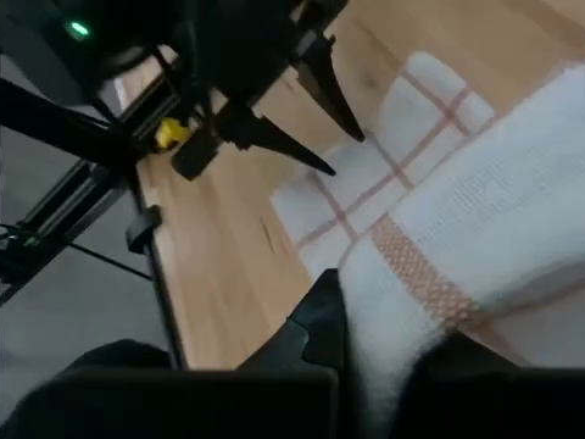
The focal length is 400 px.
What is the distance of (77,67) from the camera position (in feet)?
0.74

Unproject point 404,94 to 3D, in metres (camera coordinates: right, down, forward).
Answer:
(0.092, -0.102, 0.319)

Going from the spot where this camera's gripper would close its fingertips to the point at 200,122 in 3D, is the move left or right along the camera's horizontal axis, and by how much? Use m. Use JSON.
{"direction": "left", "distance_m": 0.077}

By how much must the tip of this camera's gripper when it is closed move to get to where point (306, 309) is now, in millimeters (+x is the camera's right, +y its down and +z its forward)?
(-14, -1, -32)

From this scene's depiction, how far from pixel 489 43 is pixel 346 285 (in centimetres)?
28.8

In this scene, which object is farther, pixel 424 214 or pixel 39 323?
pixel 39 323

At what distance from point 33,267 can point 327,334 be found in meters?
0.63

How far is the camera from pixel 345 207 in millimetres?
321

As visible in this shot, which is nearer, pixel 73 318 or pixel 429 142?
pixel 429 142

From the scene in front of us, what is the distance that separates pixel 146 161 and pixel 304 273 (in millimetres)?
282

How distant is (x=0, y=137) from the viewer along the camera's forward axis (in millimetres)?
2838

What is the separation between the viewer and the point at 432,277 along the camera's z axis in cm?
7.3

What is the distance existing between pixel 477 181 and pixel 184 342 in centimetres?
35.8

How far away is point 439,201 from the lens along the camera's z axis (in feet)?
0.25

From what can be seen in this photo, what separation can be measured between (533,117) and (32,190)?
2750 mm

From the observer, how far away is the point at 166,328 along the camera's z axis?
400 mm

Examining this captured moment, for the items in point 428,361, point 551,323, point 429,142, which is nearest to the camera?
point 428,361

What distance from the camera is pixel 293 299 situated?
1.065ft

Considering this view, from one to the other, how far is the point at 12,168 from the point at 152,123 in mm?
2634

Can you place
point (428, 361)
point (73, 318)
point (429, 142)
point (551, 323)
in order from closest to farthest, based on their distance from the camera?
point (428, 361)
point (551, 323)
point (429, 142)
point (73, 318)

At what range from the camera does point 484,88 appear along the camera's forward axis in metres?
0.28

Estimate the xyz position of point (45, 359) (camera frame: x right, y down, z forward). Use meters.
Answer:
(-1.109, 0.631, 1.840)

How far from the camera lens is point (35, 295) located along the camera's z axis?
204.3 cm

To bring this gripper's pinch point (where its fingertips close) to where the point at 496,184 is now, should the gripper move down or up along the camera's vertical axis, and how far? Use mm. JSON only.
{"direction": "up", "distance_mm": 25}

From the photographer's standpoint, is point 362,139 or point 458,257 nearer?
point 458,257

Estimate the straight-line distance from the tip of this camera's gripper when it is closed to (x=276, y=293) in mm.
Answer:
234

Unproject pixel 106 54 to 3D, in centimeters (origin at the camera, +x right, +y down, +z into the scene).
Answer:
(-10.6, -9.5, 23.3)
